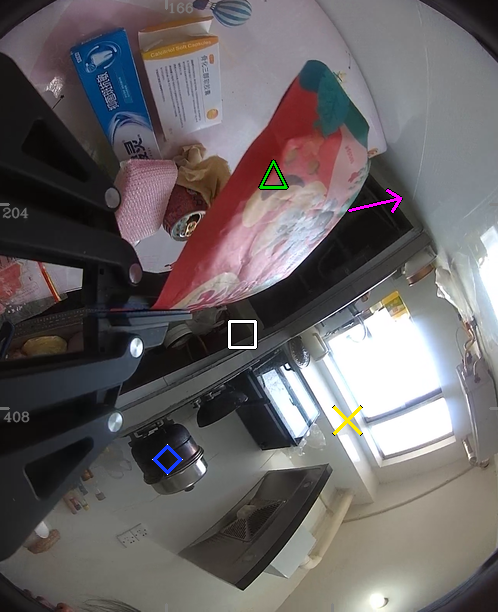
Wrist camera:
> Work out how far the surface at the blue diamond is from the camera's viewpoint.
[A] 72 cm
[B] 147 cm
A
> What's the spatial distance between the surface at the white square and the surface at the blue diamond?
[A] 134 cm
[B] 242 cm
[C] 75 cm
C
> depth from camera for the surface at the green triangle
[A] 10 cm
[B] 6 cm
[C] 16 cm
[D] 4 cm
B
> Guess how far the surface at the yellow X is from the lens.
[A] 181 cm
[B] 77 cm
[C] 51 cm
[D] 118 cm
A
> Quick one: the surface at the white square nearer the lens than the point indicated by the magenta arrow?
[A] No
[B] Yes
A
